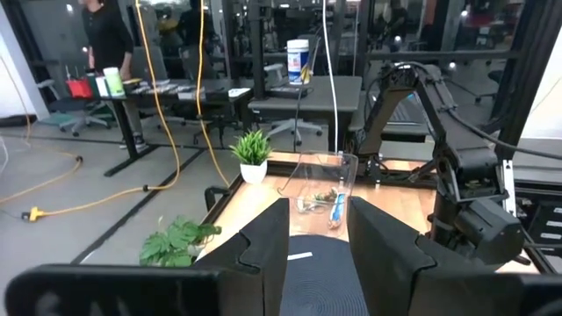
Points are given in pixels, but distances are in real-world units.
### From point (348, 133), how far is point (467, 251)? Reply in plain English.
A string stretched from point (348, 133) to point (467, 251) would measure 0.76 m.

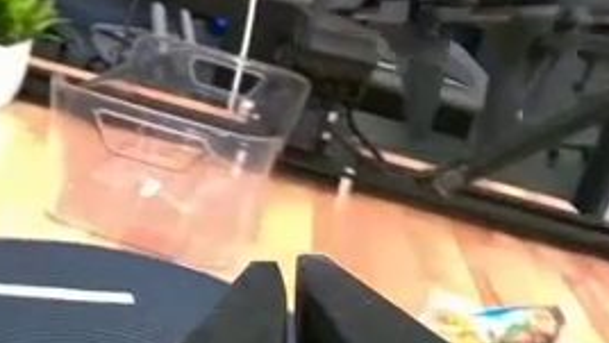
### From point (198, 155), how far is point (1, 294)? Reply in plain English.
A string stretched from point (198, 155) to point (1, 294) would measure 0.16 m.

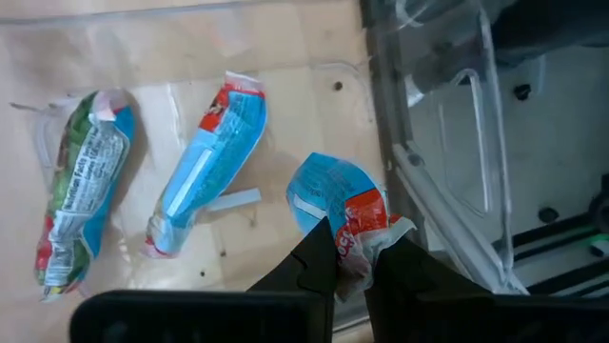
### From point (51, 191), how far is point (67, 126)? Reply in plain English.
A string stretched from point (51, 191) to point (67, 126) would measure 0.04 m.

